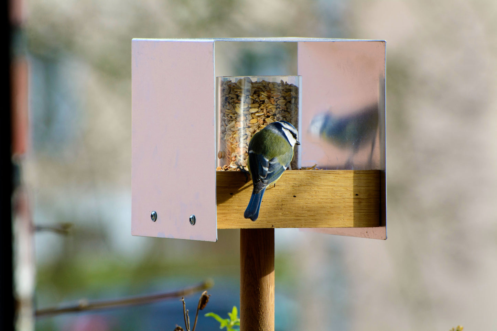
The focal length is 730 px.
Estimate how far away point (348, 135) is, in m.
0.849
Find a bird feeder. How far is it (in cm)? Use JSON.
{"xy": [215, 149], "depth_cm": 71.9}
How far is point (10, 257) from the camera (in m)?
0.328
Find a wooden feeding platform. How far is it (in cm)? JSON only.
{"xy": [303, 199], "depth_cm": 73.8}
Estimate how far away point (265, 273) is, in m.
0.783
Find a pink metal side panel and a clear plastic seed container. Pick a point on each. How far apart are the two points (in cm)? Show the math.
Pink metal side panel: at (173, 140), depth: about 72.8 cm
Clear plastic seed container: at (253, 113), depth: about 80.6 cm
Difference in the image plane: about 8.6 cm
Depth difference = 80.6 - 72.8 = 7.8 cm
Distance = sqrt(difference in the image plane^2 + depth difference^2) = sqrt(8.6^2 + 7.8^2) = 11.6 cm
